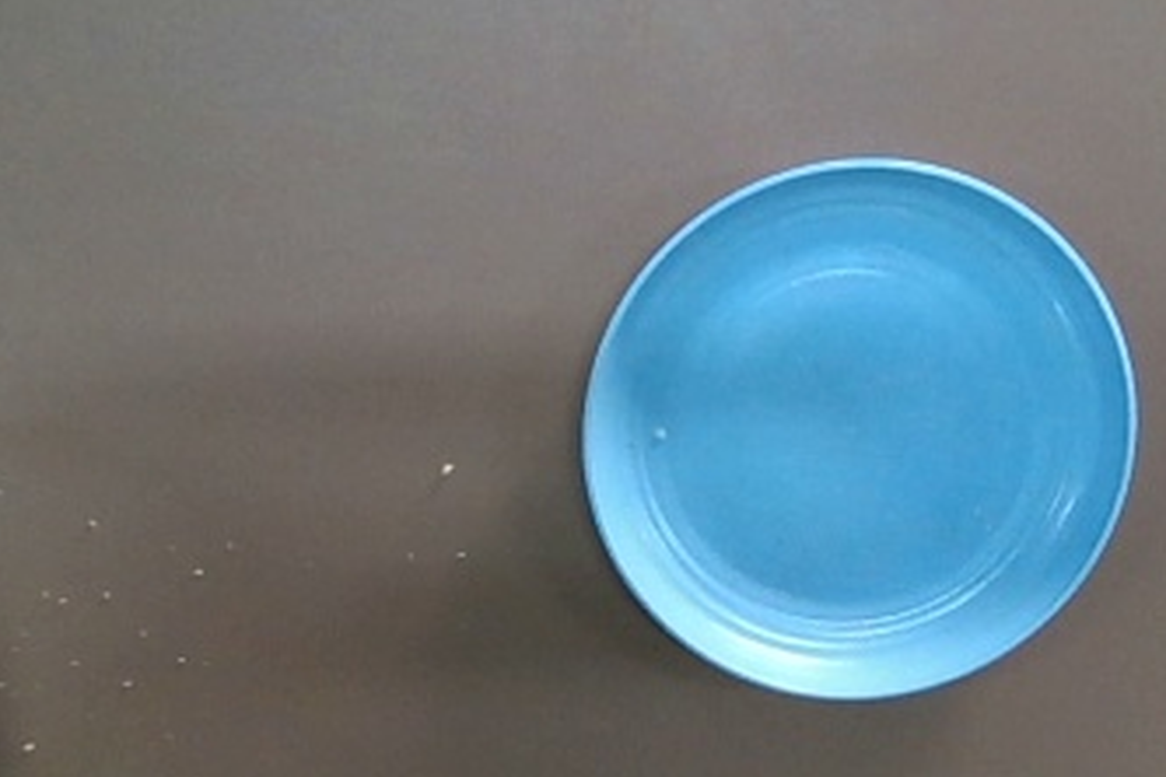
Measured across, the plate at (x=863, y=428) comes to 0.20 metres.
